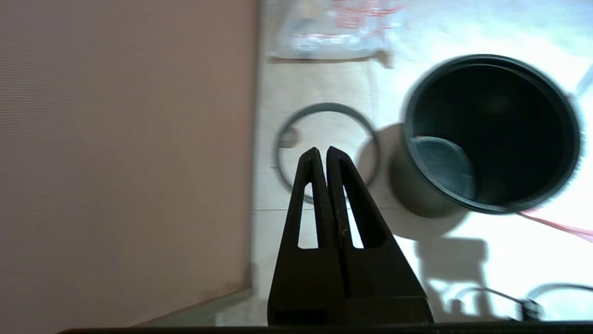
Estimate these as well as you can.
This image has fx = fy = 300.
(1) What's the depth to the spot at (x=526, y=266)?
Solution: About 25.3 inches.
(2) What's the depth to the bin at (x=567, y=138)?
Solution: About 17.3 inches.
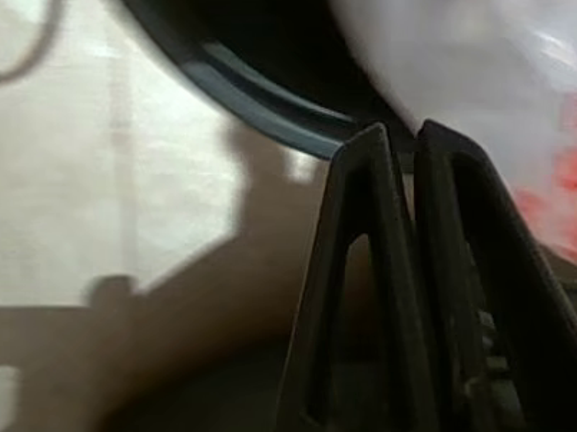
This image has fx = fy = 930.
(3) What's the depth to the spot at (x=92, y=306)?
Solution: About 26.9 inches.
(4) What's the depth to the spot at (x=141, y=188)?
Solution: About 25.1 inches.
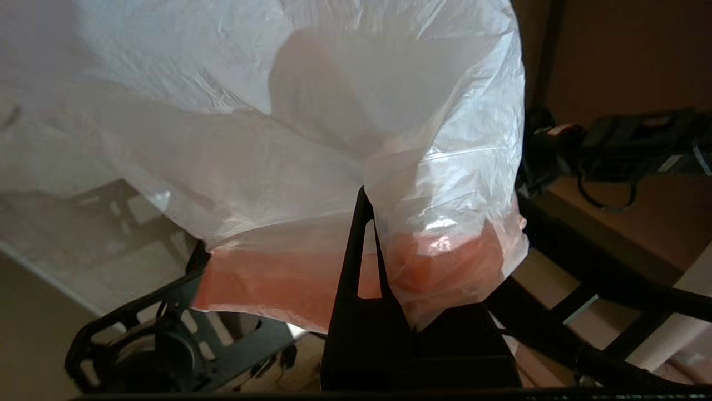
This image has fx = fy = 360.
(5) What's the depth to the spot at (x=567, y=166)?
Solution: About 20.7 inches.
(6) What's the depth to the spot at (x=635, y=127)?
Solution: About 19.1 inches.
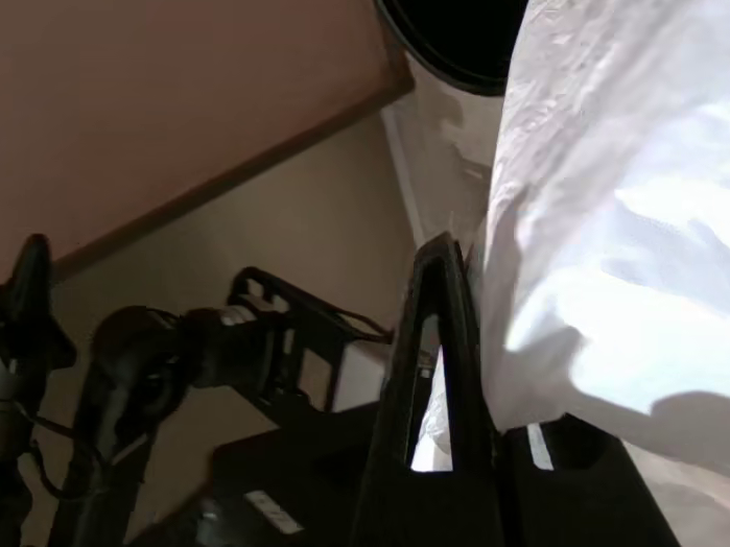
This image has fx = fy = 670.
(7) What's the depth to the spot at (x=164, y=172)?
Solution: About 33.6 inches.
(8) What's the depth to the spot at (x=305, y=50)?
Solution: About 37.1 inches.
